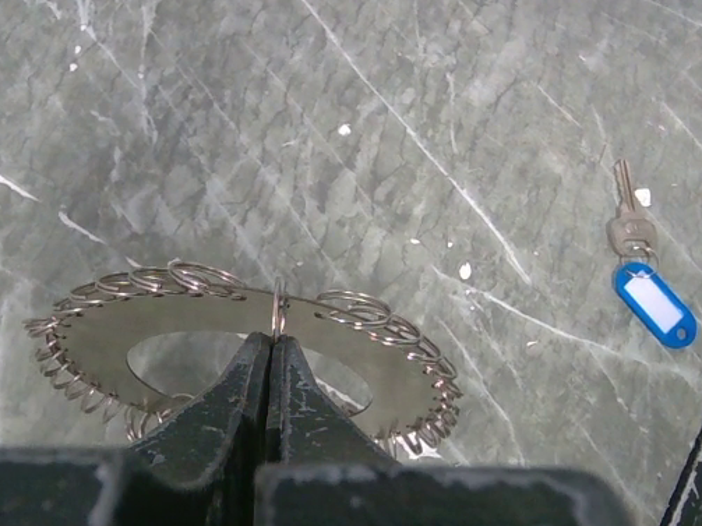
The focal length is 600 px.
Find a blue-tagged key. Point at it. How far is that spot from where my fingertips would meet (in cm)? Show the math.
Where the fingertips would meet: pixel (275, 345), depth ≈ 14.9 cm
Blue-tagged key: pixel (639, 285), depth ≈ 29.7 cm
Forward = object depth − fingertip depth = 29.7 − 14.9 = 14.8 cm
Right of the fingertips ≈ 17.5 cm
Down from the fingertips ≈ -1.2 cm
Straight-line distance = √(forward² + right² + down²) = √(14.8² + 17.5² + (-1.2)²) = 23.0 cm
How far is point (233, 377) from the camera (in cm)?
11.1
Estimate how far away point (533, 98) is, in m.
0.324
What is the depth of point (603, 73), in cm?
33.0
